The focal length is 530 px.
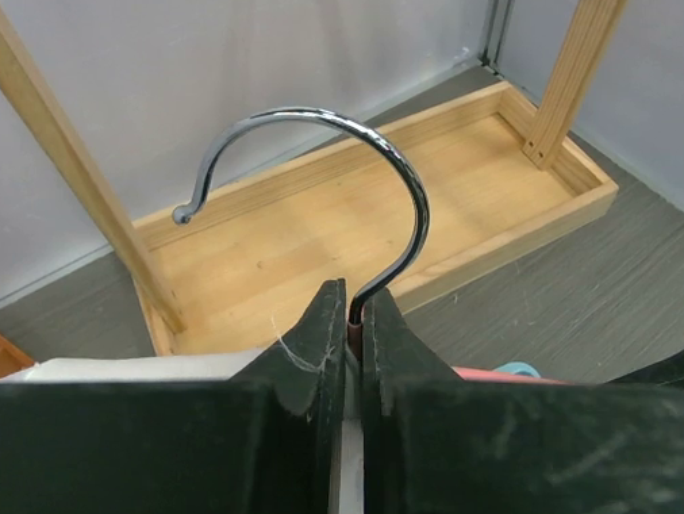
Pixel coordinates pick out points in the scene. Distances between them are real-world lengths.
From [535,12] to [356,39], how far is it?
0.295 m

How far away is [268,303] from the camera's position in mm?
620

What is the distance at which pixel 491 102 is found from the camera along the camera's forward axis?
760 mm

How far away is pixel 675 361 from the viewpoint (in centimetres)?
15.2

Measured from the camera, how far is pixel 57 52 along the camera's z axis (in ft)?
1.644

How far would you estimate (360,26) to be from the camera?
27.60 inches

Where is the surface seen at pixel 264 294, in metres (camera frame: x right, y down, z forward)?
(-0.091, 0.043, 0.628)

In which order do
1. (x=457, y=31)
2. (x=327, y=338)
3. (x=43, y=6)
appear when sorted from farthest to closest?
(x=457, y=31) → (x=43, y=6) → (x=327, y=338)

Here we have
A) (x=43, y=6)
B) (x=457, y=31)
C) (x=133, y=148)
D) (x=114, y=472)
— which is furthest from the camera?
(x=457, y=31)

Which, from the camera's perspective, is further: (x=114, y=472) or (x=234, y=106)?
(x=234, y=106)

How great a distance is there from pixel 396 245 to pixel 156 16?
1.208 feet

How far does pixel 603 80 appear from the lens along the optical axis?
2.447ft

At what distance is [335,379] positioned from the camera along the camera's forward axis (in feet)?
0.277

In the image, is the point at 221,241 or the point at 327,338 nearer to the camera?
the point at 327,338

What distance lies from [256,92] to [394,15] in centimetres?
22.7

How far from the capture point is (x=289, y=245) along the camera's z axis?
664 mm

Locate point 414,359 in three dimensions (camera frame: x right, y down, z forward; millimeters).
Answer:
(12, 17, 91)

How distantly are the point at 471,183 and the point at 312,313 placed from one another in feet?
2.070

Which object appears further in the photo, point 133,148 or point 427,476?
point 133,148

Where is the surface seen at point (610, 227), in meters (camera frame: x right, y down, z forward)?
(0.346, -0.037, 0.668)

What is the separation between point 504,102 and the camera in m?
0.758

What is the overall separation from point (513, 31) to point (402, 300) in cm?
53.1

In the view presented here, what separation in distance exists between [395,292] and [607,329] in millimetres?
248
